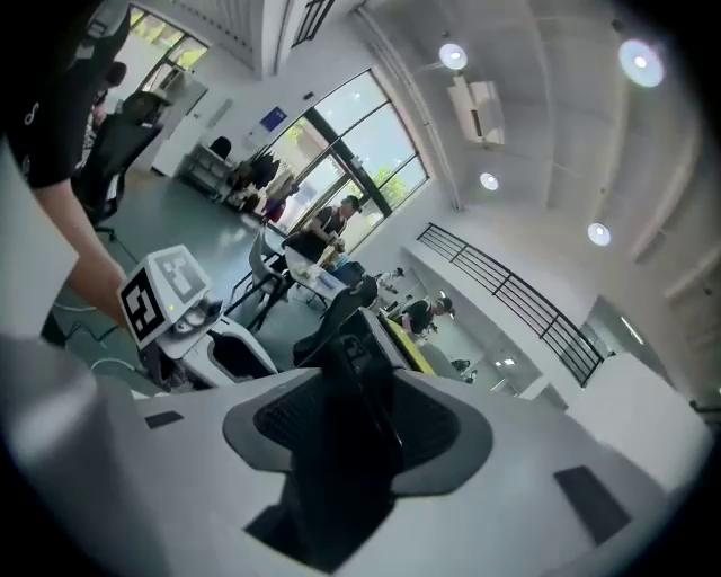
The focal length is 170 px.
Depth to the spot at pixel (367, 251), please.
a) 5.41 m
b) 3.32 m
a
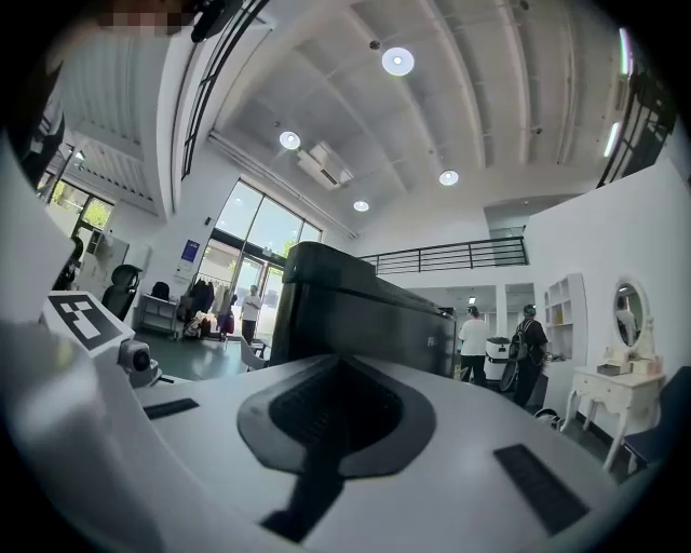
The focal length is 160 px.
Depth to the spot at pixel (326, 204), please.
a) 3.59 m
b) 6.05 m
b
